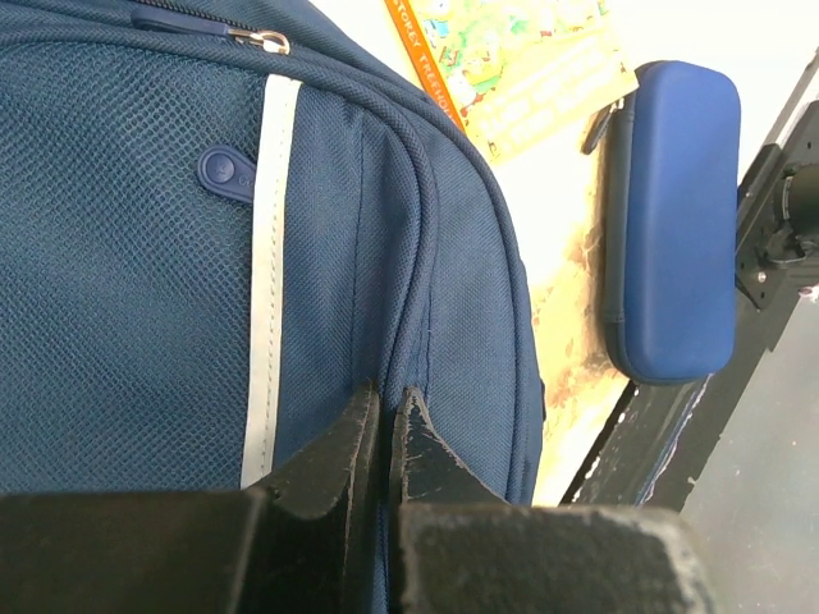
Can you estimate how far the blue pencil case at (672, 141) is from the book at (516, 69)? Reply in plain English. A string stretched from the book at (516, 69) to the blue pencil case at (672, 141) would measure 4.8 inches.
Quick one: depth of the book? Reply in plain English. The book has a depth from the camera of 11.4 inches.
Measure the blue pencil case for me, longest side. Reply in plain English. The length of the blue pencil case is about 8.5 inches.
